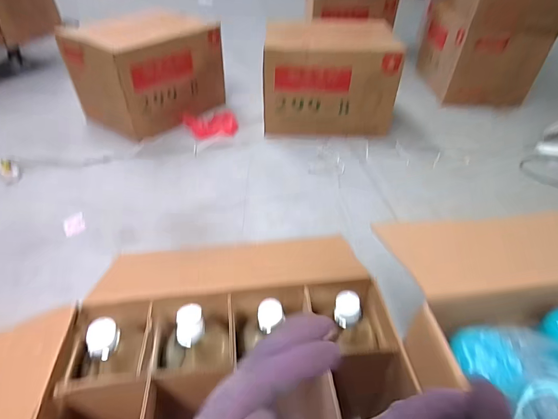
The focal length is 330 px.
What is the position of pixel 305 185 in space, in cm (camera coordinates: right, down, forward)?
(12.1, -10.6, 148.5)

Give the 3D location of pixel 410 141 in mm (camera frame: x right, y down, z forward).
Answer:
(698, -361, 1762)

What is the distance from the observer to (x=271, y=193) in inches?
57.68

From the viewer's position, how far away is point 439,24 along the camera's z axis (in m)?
2.174

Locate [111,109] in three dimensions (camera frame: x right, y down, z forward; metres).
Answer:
(-0.804, -0.483, 1.597)

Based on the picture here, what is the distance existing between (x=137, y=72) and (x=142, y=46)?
11.5 cm

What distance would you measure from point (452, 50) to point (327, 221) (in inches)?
60.78

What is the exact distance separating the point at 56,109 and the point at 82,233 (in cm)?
85.5

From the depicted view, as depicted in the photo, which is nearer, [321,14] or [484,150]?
[484,150]

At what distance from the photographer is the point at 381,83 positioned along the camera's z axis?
5.234ft

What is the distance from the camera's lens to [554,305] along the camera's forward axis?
72.3cm

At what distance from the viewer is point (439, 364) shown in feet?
1.556

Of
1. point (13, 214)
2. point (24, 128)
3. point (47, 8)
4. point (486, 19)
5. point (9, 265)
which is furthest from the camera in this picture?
point (47, 8)

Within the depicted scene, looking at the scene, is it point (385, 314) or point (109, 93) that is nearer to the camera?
point (385, 314)

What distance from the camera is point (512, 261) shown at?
0.822 meters

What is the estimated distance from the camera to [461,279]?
0.957m

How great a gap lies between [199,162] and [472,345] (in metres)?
1.355

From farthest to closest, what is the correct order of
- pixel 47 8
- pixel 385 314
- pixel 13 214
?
pixel 47 8 > pixel 13 214 > pixel 385 314

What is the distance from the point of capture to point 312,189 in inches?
57.57

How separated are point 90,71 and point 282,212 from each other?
109.2 centimetres

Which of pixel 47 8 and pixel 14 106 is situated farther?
pixel 47 8

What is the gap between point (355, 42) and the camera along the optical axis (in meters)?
1.596

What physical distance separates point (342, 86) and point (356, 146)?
0.980 feet
